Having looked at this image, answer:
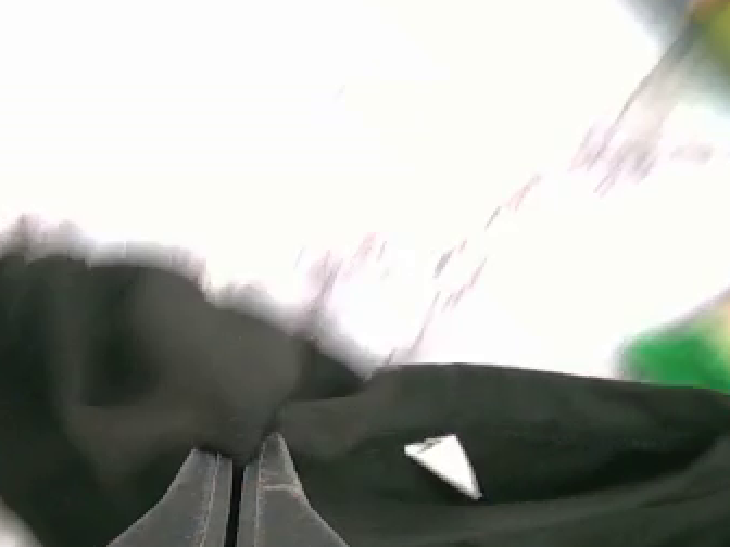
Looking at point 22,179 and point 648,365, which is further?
point 648,365

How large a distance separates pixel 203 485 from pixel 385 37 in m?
0.34

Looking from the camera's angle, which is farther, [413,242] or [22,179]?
[413,242]

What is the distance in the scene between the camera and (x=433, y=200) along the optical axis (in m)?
0.41

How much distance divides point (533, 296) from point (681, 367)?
0.09m

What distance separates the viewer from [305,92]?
38.5 centimetres

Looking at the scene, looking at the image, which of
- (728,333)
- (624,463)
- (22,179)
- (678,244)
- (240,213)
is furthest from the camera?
(678,244)

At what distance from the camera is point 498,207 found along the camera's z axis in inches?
17.09

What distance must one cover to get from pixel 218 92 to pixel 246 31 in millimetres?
33

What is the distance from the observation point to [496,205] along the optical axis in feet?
1.42

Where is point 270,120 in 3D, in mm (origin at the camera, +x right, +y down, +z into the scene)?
(-41, -66, 373)

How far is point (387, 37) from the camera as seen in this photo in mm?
415

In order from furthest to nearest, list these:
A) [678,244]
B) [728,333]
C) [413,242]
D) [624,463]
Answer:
[678,244], [728,333], [413,242], [624,463]

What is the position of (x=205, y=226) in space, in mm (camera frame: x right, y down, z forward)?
(-66, -19, 347)

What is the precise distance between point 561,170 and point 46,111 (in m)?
0.26

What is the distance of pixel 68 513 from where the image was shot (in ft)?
0.89

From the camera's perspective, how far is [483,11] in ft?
1.48

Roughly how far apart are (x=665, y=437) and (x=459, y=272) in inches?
6.70

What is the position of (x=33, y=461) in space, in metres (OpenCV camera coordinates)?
(-0.109, 0.062, 0.266)

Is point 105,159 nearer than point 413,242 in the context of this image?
Yes

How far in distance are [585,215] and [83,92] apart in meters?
0.27

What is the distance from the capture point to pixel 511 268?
0.43 metres

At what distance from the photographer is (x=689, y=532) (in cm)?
26.1
